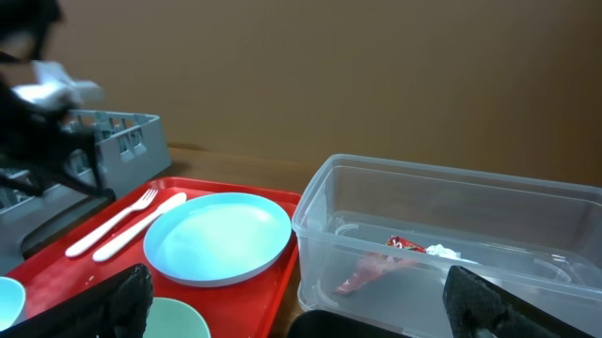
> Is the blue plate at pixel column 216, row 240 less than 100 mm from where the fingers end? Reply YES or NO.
NO
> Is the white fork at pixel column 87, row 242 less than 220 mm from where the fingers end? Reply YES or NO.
NO
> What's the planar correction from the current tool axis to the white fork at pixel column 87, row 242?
271 mm to the left, then 176 mm down
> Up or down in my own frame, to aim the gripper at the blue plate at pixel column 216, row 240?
down
